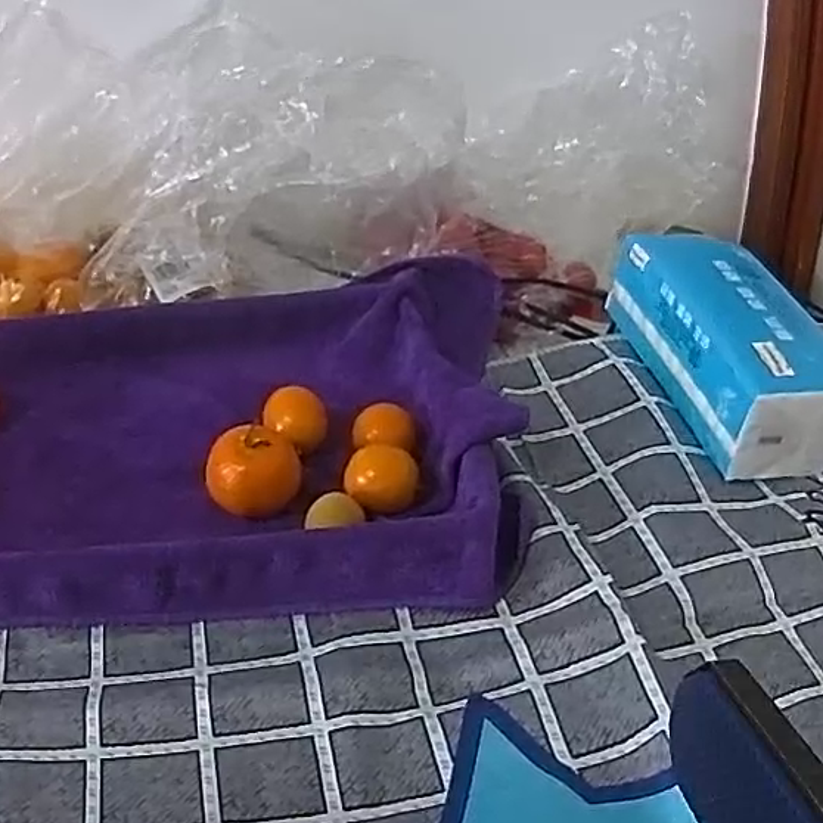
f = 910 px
Q1. To crop this photo so the blue tissue pack stays in but the orange fruit located at (x=248, y=471) is cut off, which side should I trim from, right or left?
A1. left

Q2. If the blue tissue pack were laid flat and centered on top of the orange fruit located at (x=248, y=471), would it overhang the edges?
A2. yes

Q3. Suppose the purple towel-lined tray located at (x=92, y=518) gets bumped rightward in the photo. Does that move it toward the centre?
A3. yes

Q4. In image pixels, stepping by dx = x of the blue tissue pack minus x of the orange fruit located at (x=248, y=471) moves you which way, right or left?
A4. right

Q5. If claim one is that the blue tissue pack is narrower than the orange fruit located at (x=248, y=471) and claim two is that the blue tissue pack is wider than the orange fruit located at (x=248, y=471), which is mistaken, claim two or claim one?
A5. claim one

Q6. If only the right half of the picture were blacked out, would the purple towel-lined tray located at (x=92, y=518) be mostly blacked out too?
A6. no

